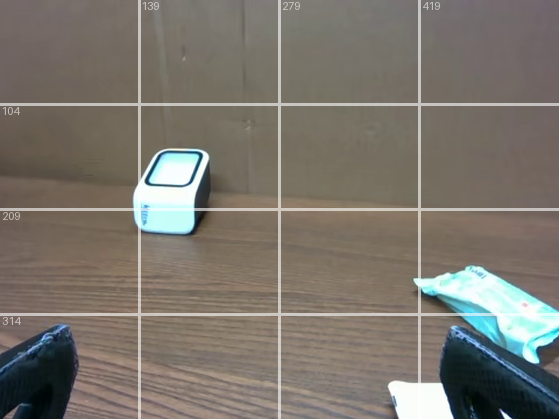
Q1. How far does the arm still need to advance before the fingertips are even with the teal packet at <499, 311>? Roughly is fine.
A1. 200 mm

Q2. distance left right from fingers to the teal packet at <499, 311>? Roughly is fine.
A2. 219 mm right

